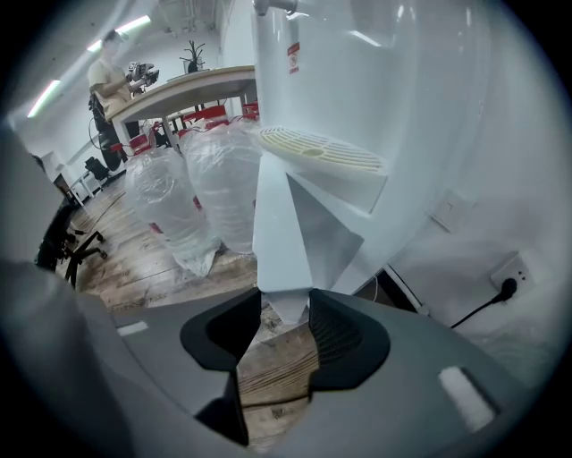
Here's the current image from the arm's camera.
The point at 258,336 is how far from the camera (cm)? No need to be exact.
33 centimeters or so.
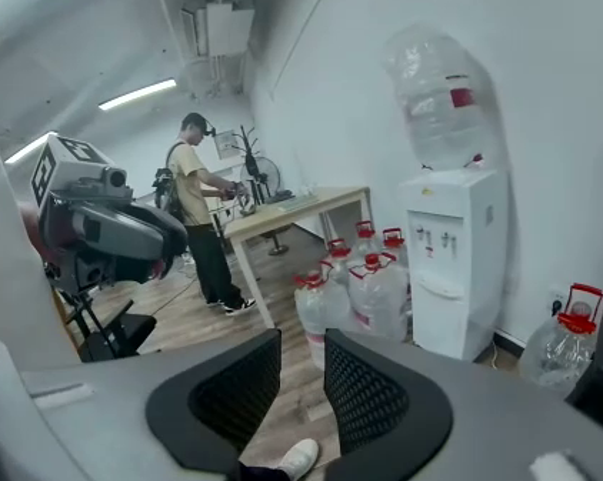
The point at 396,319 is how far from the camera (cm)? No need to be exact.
98 centimeters or so.
